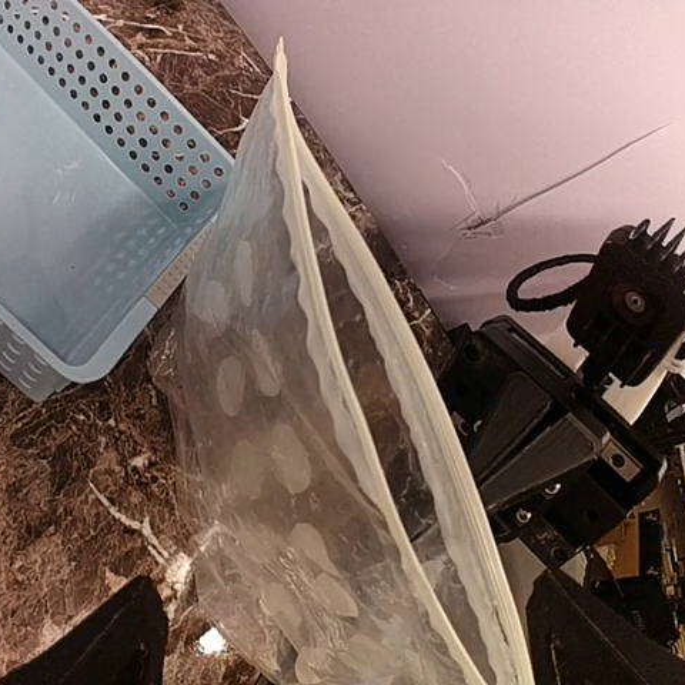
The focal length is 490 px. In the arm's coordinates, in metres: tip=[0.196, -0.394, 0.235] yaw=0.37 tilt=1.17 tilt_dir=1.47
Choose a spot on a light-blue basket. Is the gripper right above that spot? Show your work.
Light-blue basket: at (59, 186)
Spot straight below the gripper: (61, 583)
Gap right in the picture ≈ -0.074 m
Gap up in the picture ≈ 0.258 m
Picture right, in the arm's axes = (cos(yaw), sin(yaw)) = (cos(0.37), sin(0.37)) = (0.932, 0.362)
Picture up, in the arm's axes = (-sin(yaw), cos(yaw)) = (-0.362, 0.932)
Move = gap right × picture right + gap up × picture up = -0.074 × (0.932, 0.362) + 0.258 × (-0.362, 0.932) = (-0.162, 0.214) m
Target = tip + move = (0.196, -0.394) + (-0.162, 0.214) = (0.034, -0.180) m
Distance to move = √((-0.162)² + 0.214²) = 0.268 m
Lined up (within 0.02 m)? 0.268 ≥ 0.02, so no
